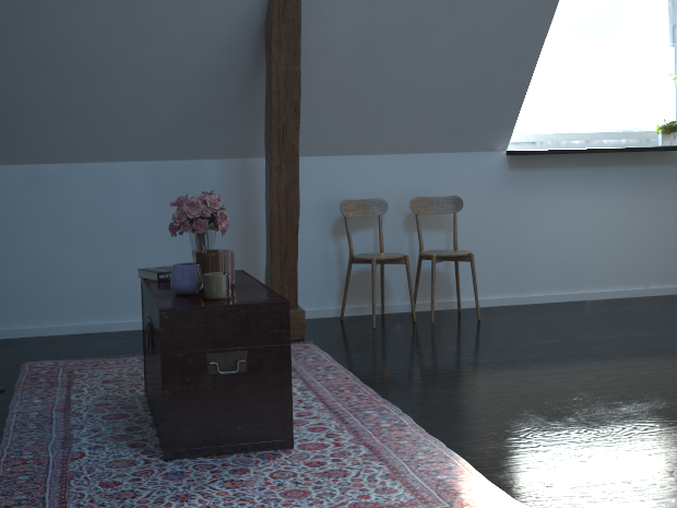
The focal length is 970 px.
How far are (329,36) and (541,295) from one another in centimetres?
218

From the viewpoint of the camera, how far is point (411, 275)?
587 cm

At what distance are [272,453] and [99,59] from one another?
255 centimetres

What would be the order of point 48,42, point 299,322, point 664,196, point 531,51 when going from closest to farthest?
point 48,42
point 299,322
point 531,51
point 664,196

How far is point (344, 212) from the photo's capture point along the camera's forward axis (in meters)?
5.55

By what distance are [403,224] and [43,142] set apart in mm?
2138

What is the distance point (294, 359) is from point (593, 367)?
1337mm

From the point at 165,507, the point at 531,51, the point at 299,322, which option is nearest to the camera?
the point at 165,507

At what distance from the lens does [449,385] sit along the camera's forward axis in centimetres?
404

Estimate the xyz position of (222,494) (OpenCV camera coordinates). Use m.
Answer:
(-0.33, 0.69, 2.79)

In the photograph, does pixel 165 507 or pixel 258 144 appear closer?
pixel 165 507

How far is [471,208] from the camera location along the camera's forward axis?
19.4ft

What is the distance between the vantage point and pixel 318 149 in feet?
18.4

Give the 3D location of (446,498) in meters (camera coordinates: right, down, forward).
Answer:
(0.30, 0.67, 2.73)

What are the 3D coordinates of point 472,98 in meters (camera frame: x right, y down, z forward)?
(0.77, -0.90, 5.58)

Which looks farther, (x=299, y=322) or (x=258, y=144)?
(x=258, y=144)

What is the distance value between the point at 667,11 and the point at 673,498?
21.0m

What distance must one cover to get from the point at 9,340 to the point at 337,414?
2413 millimetres

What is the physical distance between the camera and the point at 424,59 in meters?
5.30

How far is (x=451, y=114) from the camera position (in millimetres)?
5634

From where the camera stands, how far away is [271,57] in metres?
4.80

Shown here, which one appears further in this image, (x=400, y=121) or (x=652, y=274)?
(x=652, y=274)

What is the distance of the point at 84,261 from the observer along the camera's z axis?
5351 mm
